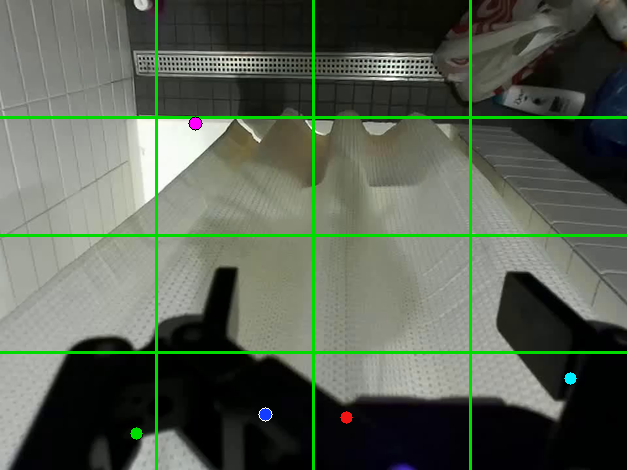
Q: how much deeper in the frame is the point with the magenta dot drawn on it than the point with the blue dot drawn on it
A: Roughly 988 mm.
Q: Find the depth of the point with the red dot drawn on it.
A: Roughly 82 mm.
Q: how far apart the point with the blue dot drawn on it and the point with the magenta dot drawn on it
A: Roughly 1061 mm.
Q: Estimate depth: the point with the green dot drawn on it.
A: Roughly 108 mm.
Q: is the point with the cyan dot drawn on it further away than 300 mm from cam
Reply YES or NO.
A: NO.
